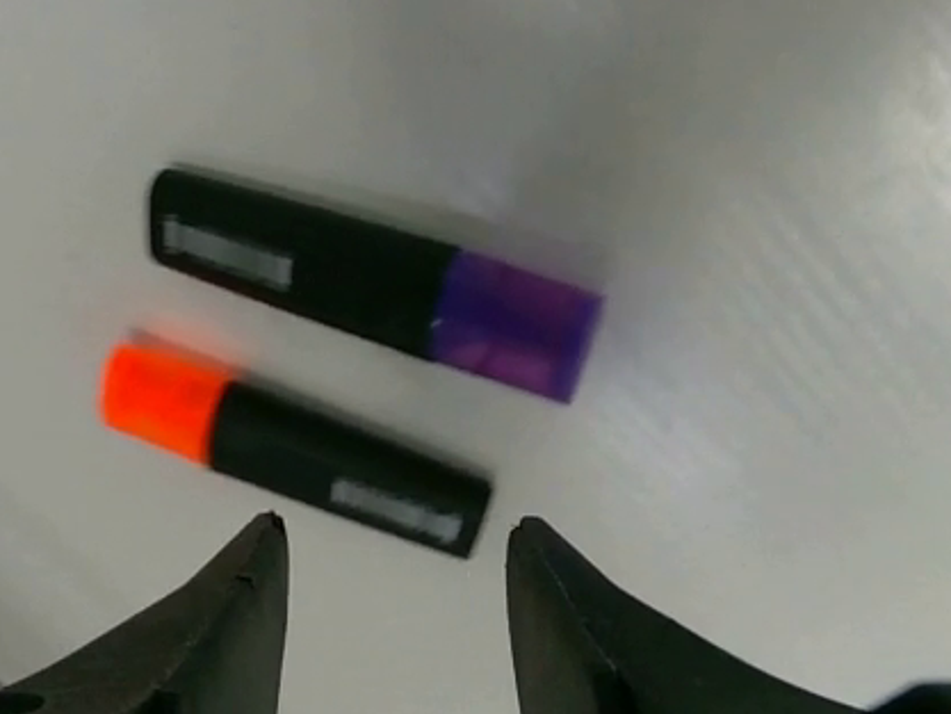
Question: Suppose the orange highlighter @ 185,404 moved straight down the image without any sideways drift. Would it end up in the right half of the frame?
[a] yes
[b] no
Answer: [b]

Question: From the camera's angle, does the orange highlighter @ 185,404 head right if it's pushed at the purple-capped black highlighter @ 425,297?
[a] no
[b] yes
Answer: [b]

